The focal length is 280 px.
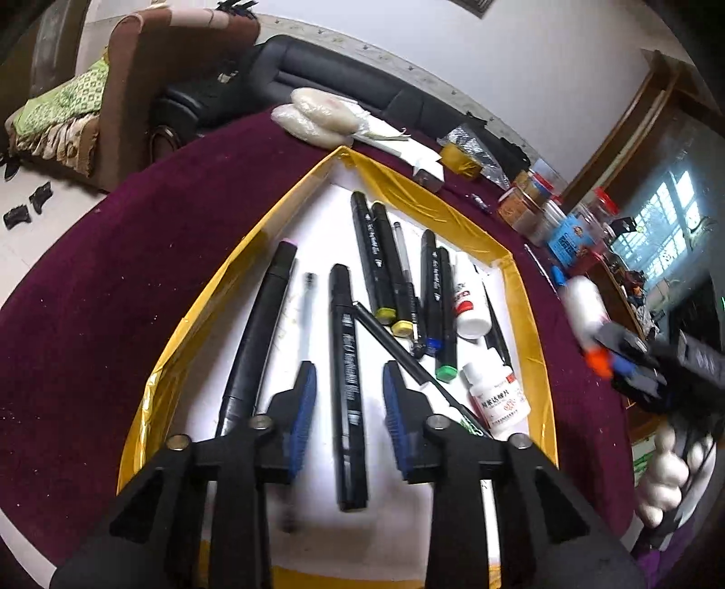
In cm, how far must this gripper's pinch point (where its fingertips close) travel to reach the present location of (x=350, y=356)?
1.3

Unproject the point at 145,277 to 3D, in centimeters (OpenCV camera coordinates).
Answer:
(-11.5, -1.2, 12.8)

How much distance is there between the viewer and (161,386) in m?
0.075

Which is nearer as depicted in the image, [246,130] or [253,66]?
[246,130]

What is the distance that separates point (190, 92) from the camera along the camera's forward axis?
78.4 centimetres

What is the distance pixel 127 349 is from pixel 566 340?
508 millimetres

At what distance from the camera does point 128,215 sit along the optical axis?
14.2 centimetres

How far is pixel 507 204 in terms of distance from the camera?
0.489m

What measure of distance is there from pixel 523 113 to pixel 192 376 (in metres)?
1.994

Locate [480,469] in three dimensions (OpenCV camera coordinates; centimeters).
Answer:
(3.7, 4.8, 6.1)

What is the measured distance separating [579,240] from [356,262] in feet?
1.871

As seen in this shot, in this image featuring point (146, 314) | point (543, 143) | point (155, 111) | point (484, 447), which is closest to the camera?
point (484, 447)

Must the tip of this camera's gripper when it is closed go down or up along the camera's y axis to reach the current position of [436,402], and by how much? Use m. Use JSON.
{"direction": "down", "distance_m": 0.030}

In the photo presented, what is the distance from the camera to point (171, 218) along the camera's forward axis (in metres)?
0.159

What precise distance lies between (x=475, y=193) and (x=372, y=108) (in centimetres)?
103.5

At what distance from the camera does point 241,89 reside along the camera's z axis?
3.308ft

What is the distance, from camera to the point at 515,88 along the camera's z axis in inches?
43.28

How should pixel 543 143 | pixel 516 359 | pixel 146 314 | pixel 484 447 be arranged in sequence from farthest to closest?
pixel 543 143 → pixel 516 359 → pixel 146 314 → pixel 484 447

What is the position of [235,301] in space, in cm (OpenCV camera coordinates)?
(-6.1, 0.2, 14.2)

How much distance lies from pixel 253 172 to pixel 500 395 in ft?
0.881

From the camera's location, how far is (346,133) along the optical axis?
1.095 ft

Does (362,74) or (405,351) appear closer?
(405,351)

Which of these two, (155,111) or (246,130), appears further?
(155,111)

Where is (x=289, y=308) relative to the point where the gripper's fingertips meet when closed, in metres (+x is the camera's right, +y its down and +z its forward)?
(-0.034, -0.028, 0.029)

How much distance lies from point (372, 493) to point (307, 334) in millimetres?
94

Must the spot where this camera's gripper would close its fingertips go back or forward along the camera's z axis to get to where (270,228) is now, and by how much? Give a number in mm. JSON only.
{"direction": "forward", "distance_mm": 24}

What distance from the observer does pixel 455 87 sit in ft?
3.990
